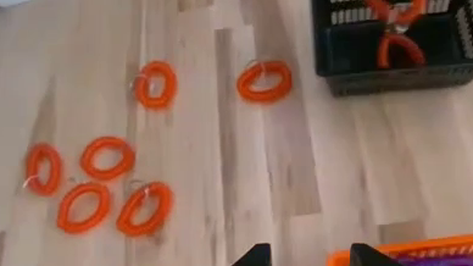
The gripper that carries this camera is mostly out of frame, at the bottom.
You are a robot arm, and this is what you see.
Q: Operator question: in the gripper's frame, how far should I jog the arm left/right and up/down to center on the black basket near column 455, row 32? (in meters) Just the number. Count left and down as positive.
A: [-0.165, -0.066]
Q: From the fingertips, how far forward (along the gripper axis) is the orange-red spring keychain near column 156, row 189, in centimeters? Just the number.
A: 25.7
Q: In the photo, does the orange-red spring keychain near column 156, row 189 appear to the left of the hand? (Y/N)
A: Y
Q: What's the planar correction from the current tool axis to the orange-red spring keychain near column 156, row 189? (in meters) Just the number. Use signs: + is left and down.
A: [0.128, 0.076]
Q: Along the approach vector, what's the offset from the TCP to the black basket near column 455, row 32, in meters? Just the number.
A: 0.329
